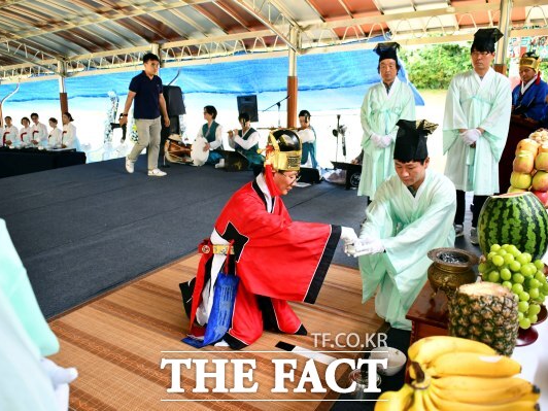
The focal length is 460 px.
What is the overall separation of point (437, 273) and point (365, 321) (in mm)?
1344

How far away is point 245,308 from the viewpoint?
2525 mm

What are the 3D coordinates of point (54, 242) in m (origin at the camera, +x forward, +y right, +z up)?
(4.21, -2.02, -0.34)

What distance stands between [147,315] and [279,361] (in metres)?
0.98

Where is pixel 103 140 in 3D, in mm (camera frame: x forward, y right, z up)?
(12758, -4744, 1805)

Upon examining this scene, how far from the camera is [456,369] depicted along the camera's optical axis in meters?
0.89

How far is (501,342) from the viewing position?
3.41ft

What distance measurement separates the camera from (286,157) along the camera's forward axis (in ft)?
7.58

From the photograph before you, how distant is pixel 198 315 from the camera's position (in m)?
2.56

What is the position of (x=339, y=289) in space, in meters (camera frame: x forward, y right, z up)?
(3.21, 0.46, -0.59)

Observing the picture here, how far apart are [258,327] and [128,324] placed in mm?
777

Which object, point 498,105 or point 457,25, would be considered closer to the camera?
point 498,105

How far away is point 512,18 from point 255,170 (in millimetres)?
6096

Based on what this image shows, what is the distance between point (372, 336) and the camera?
2.53 m

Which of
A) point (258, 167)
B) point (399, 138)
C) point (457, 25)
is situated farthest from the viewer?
point (457, 25)

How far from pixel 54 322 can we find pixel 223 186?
4.23 m

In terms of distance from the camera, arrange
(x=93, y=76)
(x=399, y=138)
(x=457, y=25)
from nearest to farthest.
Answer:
(x=399, y=138) → (x=457, y=25) → (x=93, y=76)

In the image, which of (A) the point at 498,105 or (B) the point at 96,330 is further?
(A) the point at 498,105

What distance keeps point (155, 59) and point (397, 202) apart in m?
5.16

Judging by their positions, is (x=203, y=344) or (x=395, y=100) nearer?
(x=203, y=344)

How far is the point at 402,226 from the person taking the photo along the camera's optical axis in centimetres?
258

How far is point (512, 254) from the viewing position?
1240mm

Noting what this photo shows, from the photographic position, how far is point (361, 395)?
2002mm
